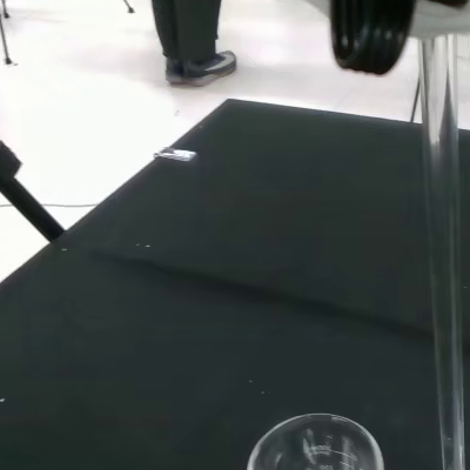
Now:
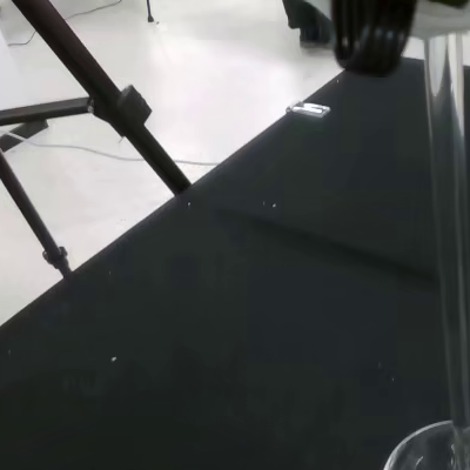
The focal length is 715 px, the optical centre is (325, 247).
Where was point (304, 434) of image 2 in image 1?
[186, 448]
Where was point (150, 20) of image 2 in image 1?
[8, 62]
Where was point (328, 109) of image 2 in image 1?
[195, 154]
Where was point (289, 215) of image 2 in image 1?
[162, 254]
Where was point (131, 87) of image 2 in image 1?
[0, 142]
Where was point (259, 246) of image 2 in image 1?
[135, 285]
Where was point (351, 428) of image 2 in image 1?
[227, 438]
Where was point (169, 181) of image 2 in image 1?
[43, 230]
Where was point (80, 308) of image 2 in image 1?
out of view
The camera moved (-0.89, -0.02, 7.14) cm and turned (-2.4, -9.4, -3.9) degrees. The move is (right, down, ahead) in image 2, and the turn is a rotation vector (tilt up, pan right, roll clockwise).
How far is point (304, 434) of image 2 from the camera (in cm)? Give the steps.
Match in image 1: (186, 448)
Lens distortion: small
Corrected for the turn = (186, 448) rotated by (2.4, 9.4, 3.9) degrees = (294, 407)
Shift in y = 407 − 434 = -27 px
Pixels from centre = 407 − 247 = 160 px
Depth = (focal length × move down − pixels from centre × move ahead) ÷ shift = (715 × (-0.02) − 160 × 7.14) ÷ (-27) = (-14.3 − 1142.4) ÷ (-27) = -1156.7 ÷ (-27) = 42.8 cm
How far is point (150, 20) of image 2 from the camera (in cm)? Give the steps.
Match in image 1: (8, 62)
Lens distortion: small
Corrected for the turn = (8, 62) rotated by (2.4, 9.4, 3.9) degrees = (150, 24)
Shift in y = 24 − 20 = 4 px, too small to triangulate
Depth by eye ≈ 319.1 cm
